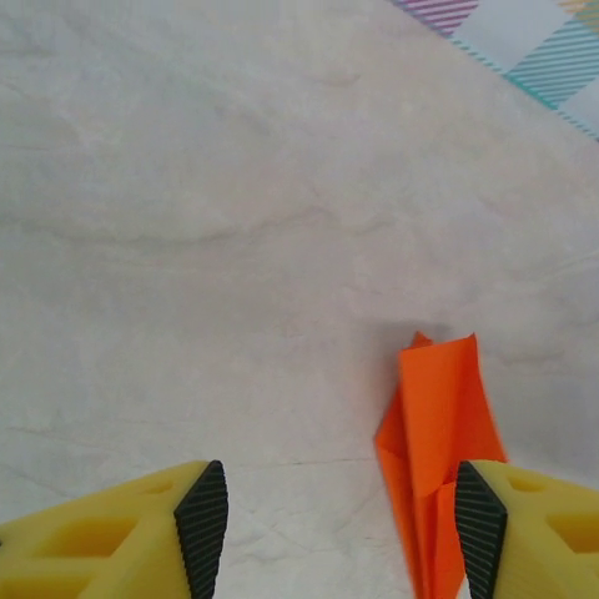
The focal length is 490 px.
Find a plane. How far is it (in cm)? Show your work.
Position in the image: (439, 418)
Edges: (384, 479), (502, 449)
Span in pixels = sqrt((502 - 384)^2 + (479 - 449)^2) = 122 px
True span: about 8.0 cm
Depth = focal length * true span / span in pixels = 490 * 8.0 / 122 = 32.1 cm
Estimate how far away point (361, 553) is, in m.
0.30
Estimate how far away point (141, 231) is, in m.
0.29
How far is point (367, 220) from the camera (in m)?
0.39
